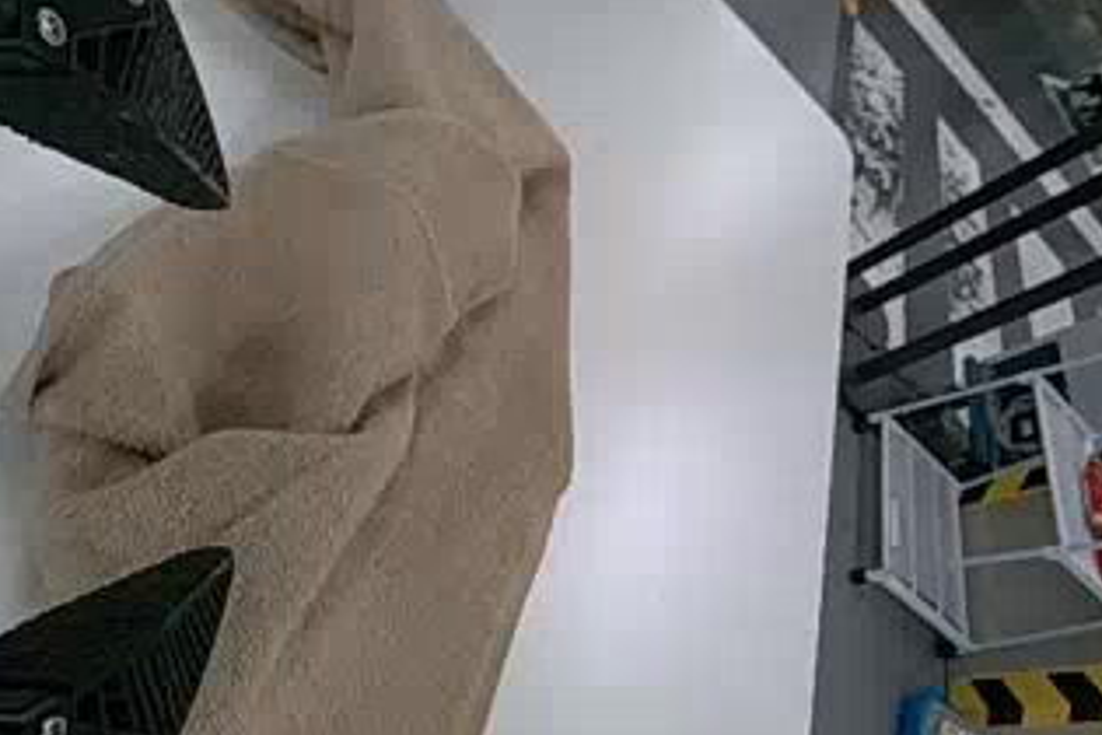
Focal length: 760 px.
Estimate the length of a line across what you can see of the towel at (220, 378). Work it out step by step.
True size ≈ 24.9 cm
Edges: (15, 378), (568, 378)
Apparent size = 568 - 15 = 553 px
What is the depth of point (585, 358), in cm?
46.0
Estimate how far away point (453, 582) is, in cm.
31.8
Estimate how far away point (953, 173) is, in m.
3.85
